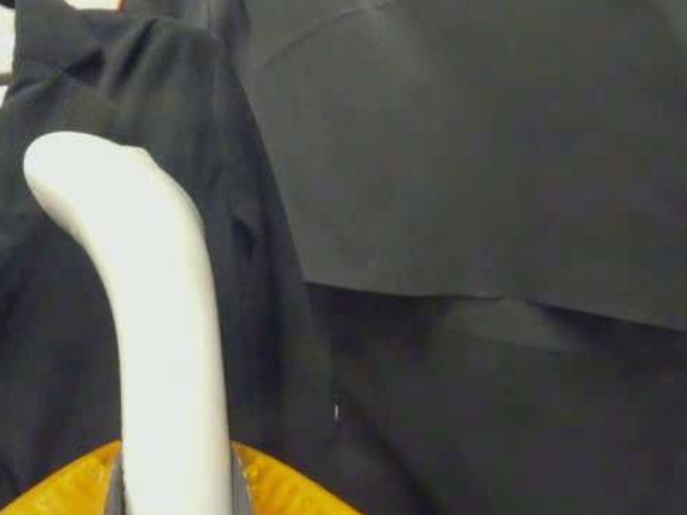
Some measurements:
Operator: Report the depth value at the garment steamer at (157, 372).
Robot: approximately 111 millimetres
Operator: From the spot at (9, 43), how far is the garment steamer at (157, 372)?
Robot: approximately 271 millimetres
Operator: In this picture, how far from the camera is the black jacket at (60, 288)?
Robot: approximately 214 millimetres
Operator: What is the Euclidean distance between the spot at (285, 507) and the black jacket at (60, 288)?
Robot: approximately 190 millimetres
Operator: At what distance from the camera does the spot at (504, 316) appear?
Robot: approximately 439 millimetres
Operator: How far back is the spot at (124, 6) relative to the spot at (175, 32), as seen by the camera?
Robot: approximately 388 millimetres
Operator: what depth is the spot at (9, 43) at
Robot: approximately 207 millimetres
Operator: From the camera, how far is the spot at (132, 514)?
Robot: approximately 90 millimetres
